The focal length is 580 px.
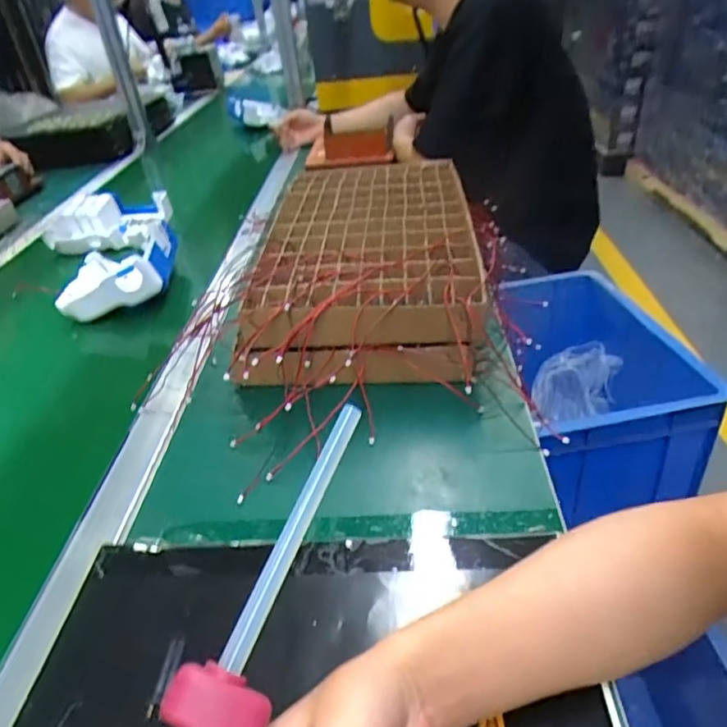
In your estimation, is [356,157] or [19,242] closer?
[19,242]

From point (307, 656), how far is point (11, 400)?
876 millimetres

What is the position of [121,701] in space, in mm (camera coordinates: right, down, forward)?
(-152, 213, 366)

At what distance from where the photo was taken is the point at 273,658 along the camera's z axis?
1.231ft

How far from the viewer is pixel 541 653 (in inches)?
12.46

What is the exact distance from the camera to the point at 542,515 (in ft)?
1.479

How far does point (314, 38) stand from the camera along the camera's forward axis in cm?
169.0

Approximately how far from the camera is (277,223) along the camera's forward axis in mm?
760

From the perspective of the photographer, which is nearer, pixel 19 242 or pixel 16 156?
pixel 19 242

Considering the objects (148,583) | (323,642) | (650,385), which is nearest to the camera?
(323,642)

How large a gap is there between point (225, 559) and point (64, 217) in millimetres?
859

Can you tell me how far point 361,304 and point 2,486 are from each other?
84.5 cm

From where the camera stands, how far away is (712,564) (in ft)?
1.118

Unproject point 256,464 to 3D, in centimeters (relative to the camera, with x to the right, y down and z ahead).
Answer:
(-10.0, 9.5, 54.4)

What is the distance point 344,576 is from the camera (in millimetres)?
422

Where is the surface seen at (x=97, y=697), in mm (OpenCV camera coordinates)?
(-168, 211, 368)

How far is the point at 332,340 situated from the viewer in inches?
22.82

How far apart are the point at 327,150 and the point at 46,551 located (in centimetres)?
100.0

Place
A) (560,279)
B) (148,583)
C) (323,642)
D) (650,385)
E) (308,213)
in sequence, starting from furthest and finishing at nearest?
1. (560,279)
2. (650,385)
3. (308,213)
4. (148,583)
5. (323,642)

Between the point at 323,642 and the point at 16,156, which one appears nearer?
the point at 323,642

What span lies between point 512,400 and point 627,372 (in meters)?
0.565

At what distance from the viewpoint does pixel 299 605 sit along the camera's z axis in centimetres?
40.2

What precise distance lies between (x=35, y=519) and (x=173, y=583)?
787 millimetres
